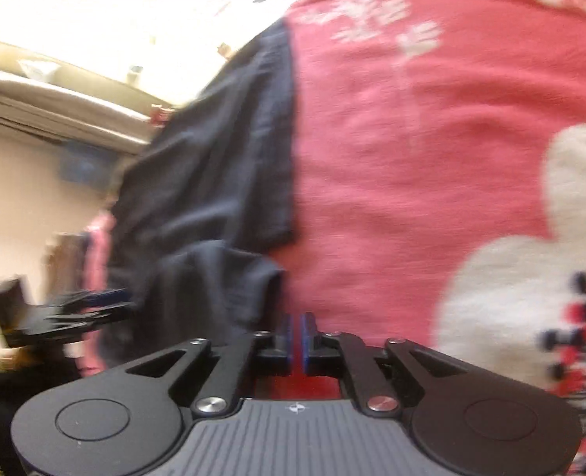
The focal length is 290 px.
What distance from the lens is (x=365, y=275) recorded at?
16.3cm

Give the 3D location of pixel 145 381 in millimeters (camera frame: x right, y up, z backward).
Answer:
(-37, -35, -60)

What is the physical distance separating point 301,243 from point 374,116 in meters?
0.10

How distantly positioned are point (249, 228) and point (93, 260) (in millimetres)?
714

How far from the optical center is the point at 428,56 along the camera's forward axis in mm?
154

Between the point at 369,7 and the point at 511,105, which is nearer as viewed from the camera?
the point at 511,105

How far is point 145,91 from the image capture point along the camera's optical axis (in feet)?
5.11

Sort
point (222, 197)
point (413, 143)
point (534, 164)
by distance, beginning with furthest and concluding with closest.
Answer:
point (222, 197), point (413, 143), point (534, 164)

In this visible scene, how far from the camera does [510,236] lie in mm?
113

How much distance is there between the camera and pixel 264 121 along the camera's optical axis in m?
0.24

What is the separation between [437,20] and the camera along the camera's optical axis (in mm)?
152

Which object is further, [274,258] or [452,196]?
[274,258]

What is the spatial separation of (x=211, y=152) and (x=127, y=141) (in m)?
1.46

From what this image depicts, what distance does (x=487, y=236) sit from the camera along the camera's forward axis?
0.12m

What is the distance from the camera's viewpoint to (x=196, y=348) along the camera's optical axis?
0.271 feet

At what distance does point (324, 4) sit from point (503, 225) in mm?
292

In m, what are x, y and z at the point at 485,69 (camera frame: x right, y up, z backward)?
(0.115, 0.104, -0.126)

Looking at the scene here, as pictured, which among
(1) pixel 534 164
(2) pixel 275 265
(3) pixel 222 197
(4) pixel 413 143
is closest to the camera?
(1) pixel 534 164

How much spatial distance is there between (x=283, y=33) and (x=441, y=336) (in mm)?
326

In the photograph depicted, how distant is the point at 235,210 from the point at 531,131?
0.717ft

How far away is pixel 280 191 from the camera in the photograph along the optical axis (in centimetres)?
21.1

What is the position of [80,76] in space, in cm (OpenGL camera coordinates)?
(-130.2, 101.3, -122.8)
